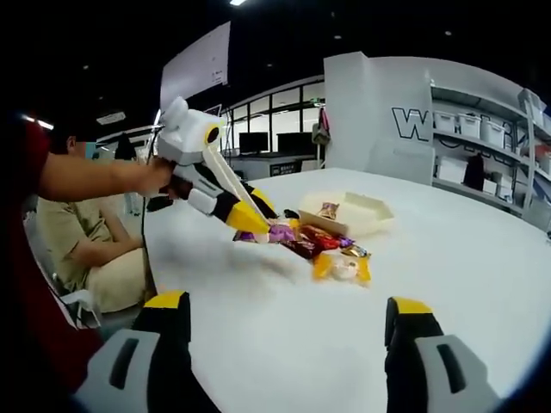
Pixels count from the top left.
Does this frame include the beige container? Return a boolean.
true
